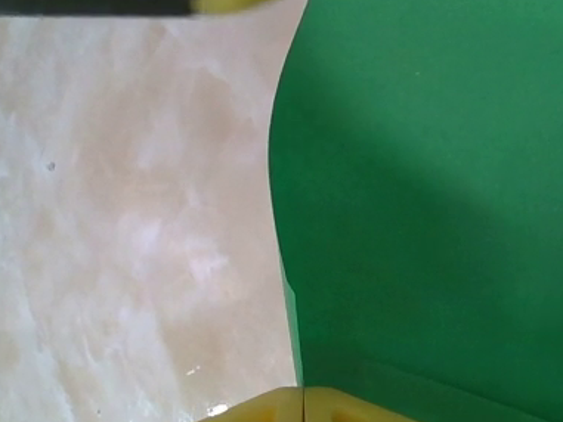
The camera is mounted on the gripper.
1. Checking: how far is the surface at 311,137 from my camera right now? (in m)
0.139 m
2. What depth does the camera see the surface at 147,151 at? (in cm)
18.5 cm
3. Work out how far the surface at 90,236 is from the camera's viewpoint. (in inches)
7.9 in
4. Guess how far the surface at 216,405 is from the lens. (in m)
0.154 m
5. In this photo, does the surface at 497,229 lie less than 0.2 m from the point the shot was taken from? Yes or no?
Yes
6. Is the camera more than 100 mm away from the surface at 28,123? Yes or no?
Yes
